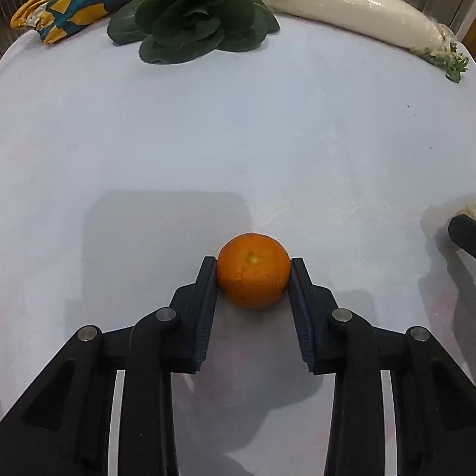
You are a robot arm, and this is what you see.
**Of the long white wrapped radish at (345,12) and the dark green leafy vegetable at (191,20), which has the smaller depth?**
The dark green leafy vegetable is nearer.

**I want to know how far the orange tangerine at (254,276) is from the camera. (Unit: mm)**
That's 103mm.

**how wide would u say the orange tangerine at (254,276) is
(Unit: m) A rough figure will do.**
About 0.03m across.

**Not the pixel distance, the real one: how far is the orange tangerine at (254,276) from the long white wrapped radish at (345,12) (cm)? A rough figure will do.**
It's about 32cm.

